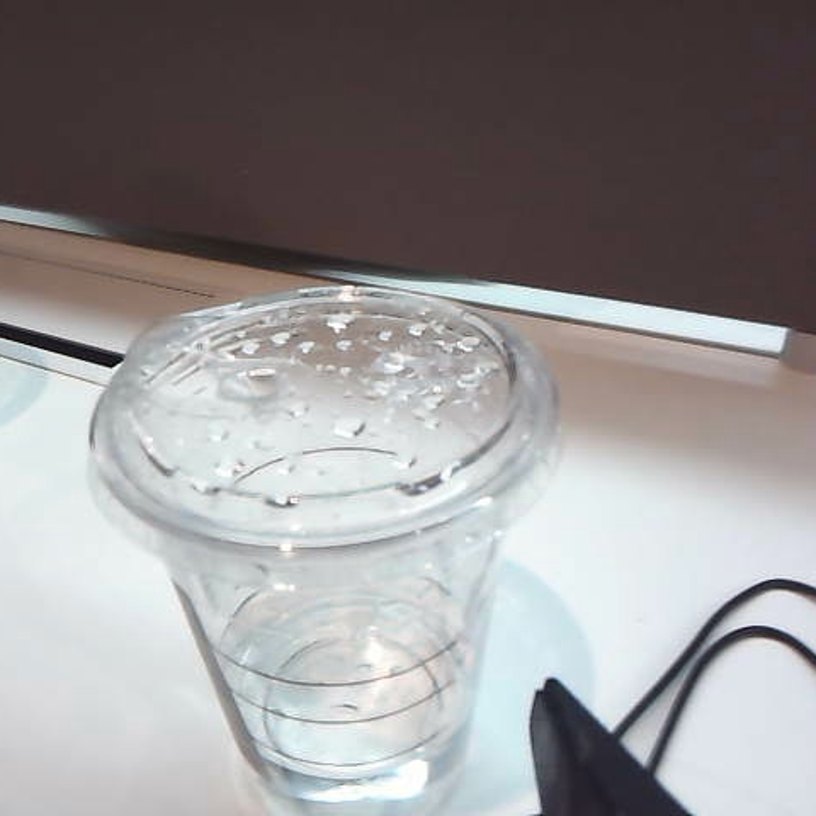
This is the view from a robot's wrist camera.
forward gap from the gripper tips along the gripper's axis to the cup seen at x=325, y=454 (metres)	0.058
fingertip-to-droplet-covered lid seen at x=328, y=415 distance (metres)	0.069
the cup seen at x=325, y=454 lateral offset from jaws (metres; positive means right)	+0.008
